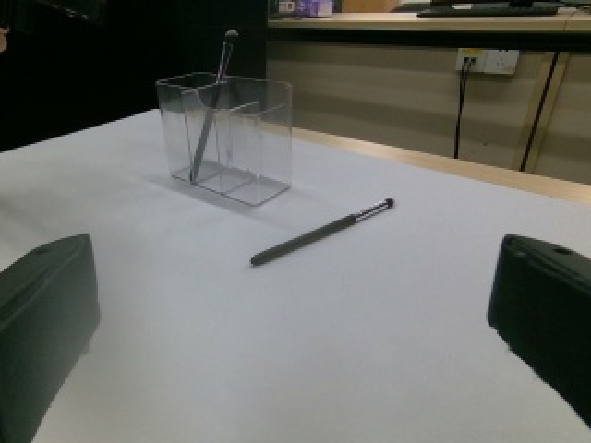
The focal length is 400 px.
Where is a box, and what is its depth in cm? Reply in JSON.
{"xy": [228, 117], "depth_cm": 33.9}
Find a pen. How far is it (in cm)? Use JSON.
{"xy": [383, 205], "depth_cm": 35.2}
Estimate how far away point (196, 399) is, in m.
0.196
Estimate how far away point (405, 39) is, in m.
1.060
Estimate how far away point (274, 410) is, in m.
0.189
